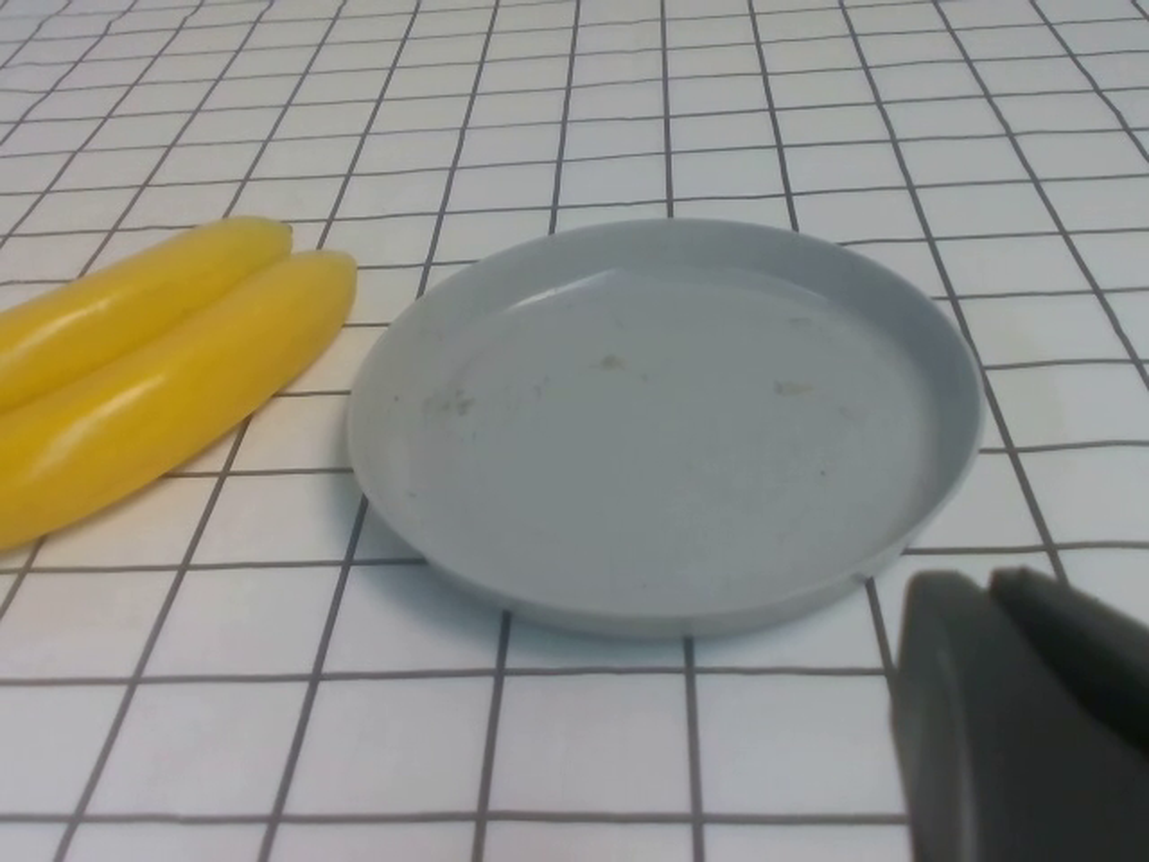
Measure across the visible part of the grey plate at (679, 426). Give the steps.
Actual size: about 18.8 cm
Edge pixels: (349, 427), (979, 427)
Size in the image = 979 - 349 = 630 px
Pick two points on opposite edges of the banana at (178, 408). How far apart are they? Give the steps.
Actual size: about 3.8 cm
Edge pixels: (144, 346), (201, 448)
Size in the image = sqrt((201 - 144)^2 + (448 - 346)^2) = 117 px
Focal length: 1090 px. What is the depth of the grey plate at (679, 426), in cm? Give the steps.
Distance = focal length * actual size / size in the image = 1090 * 18.8 / 630 = 32.5 cm
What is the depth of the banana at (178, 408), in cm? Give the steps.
Distance = focal length * actual size / size in the image = 1090 * 3.8 / 117 = 35.4 cm
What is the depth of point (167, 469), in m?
0.35
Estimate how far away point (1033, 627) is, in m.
0.09
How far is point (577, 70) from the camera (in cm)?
57.1
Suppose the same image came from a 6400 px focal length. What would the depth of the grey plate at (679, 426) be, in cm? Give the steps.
Distance = focal length * actual size / size in the image = 6400 * 18.8 / 630 = 191.0 cm
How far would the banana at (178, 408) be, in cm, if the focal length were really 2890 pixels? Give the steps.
Distance = focal length * actual size / size in the image = 2890 * 3.8 / 117 = 93.9 cm
